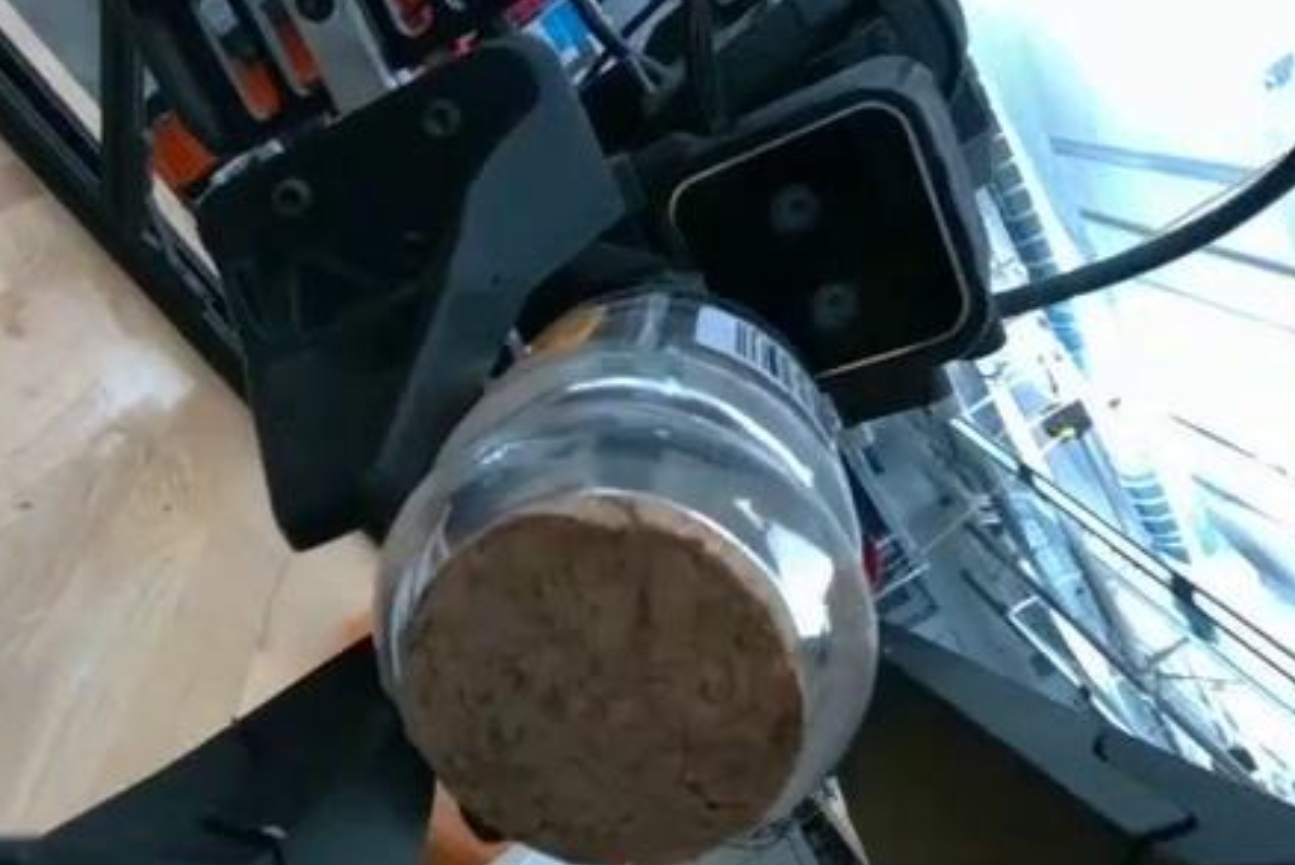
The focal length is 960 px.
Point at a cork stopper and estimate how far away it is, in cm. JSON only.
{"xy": [600, 677], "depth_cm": 7.5}
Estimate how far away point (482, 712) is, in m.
0.077
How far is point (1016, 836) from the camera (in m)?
0.069
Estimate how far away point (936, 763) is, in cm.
8.0
